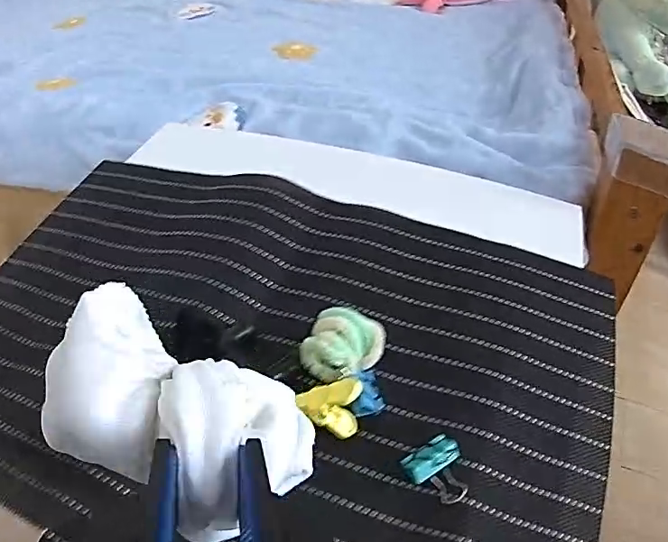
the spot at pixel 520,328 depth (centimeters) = 33.6
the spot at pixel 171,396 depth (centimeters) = 12.7
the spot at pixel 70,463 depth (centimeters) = 25.2
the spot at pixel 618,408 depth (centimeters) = 85.4
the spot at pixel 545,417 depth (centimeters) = 29.2
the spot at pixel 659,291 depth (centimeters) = 105.3
